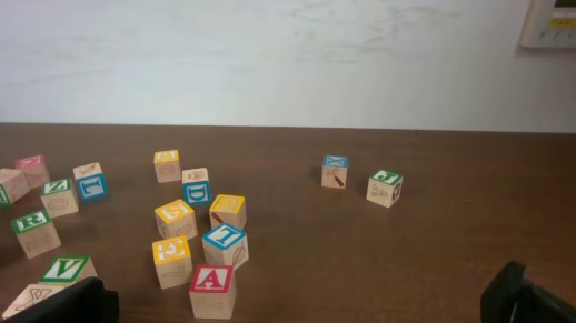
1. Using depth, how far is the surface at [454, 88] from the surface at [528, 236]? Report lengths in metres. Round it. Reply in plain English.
That's roughly 0.29 m.
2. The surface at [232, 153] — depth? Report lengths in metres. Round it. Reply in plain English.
Roughly 0.54 m.
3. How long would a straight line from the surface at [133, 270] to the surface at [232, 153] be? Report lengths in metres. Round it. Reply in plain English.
Roughly 0.25 m.
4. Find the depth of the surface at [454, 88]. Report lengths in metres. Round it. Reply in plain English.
Around 0.59 m.
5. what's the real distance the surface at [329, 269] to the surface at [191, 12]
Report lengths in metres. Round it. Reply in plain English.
About 0.43 m.
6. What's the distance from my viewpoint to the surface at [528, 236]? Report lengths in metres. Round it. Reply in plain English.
0.38 m from the camera.
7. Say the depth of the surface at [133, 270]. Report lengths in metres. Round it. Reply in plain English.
0.33 m or so.
